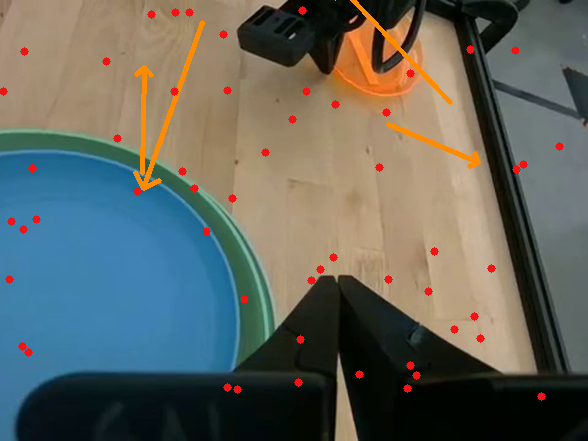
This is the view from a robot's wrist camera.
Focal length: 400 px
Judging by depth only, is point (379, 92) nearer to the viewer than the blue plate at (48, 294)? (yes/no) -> No
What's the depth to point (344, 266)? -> Point (344, 266) lies at roughly 0.331 m from the camera.
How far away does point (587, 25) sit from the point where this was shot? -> From the lens, point (587, 25) is about 2.712 m away.
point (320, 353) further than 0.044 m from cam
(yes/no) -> Yes
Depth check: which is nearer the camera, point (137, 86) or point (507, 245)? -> From the camera's viewpoint, the closer of point (137, 86) and point (507, 245) is point (137, 86).
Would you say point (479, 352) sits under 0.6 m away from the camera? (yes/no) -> Yes
